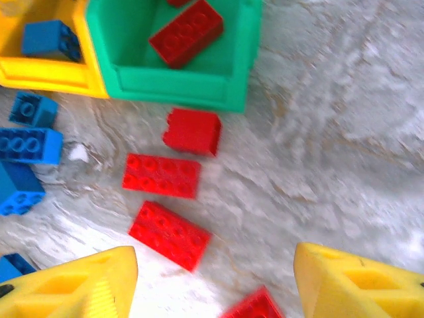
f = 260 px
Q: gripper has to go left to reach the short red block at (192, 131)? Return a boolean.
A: true
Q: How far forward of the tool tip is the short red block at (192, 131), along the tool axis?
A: 128 millimetres
